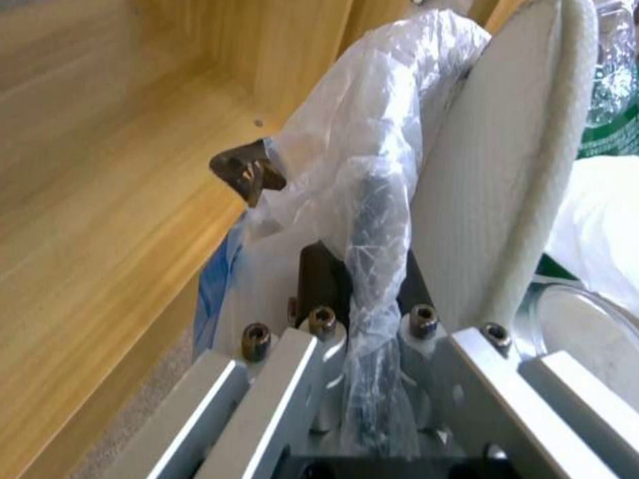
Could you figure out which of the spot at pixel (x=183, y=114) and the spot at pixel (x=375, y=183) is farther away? spot at pixel (x=183, y=114)
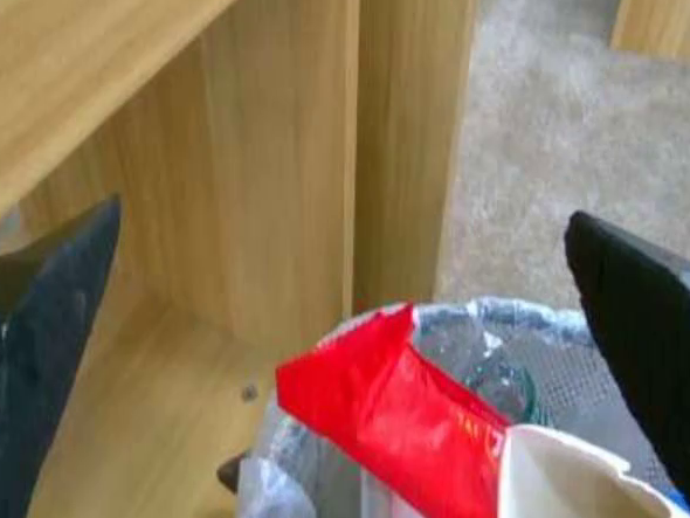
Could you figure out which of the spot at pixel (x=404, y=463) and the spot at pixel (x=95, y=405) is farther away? spot at pixel (x=95, y=405)
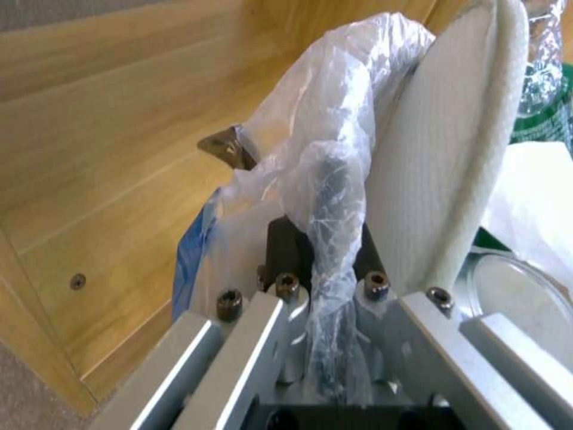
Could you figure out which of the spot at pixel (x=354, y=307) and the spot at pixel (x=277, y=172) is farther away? spot at pixel (x=277, y=172)
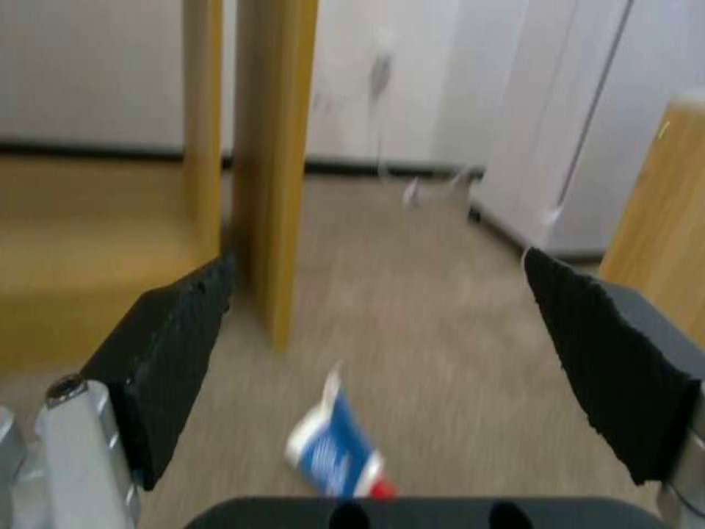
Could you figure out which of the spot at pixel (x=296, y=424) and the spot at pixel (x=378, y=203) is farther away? spot at pixel (x=378, y=203)
